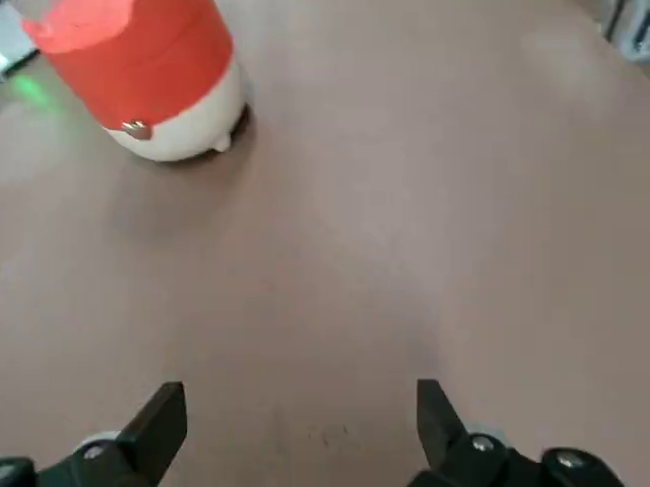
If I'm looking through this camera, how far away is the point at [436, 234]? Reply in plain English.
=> The range from the camera to the point at [436, 234] is 36.0 centimetres.
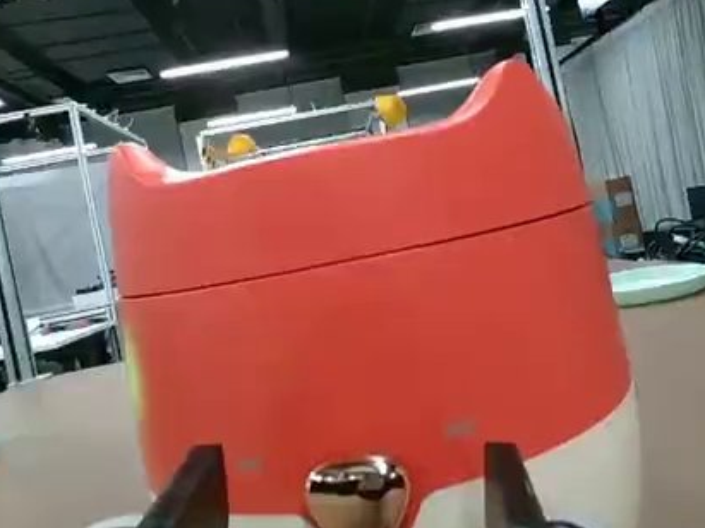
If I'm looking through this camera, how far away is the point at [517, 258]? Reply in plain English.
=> The range from the camera to the point at [517, 258] is 17.6 centimetres.
